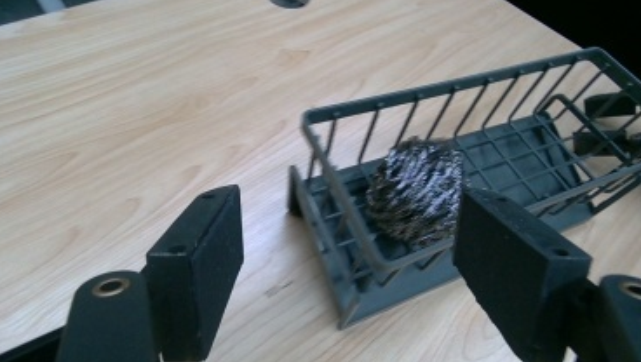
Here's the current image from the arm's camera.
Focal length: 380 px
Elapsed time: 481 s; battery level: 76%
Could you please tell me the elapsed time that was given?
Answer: The elapsed time given was 481 s.
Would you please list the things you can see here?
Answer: I can see a wire basket with a tray, a metallic scrubber, a wood-grain surface and a pair of gripper fingers.
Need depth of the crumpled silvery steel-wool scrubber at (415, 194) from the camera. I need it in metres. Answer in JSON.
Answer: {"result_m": 0.201}
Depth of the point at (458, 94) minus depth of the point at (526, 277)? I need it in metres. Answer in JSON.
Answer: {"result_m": 0.312}
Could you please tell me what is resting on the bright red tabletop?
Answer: The tabletop is actually light wood-grain; a dark wire basket rests on it.
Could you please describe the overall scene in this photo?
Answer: A dark wire basket rests on a light wood-grain surface, with a crumpled, shiny scrubber inside it. Two dark gripper fingers reach in from the bottom of the view, one on each side.
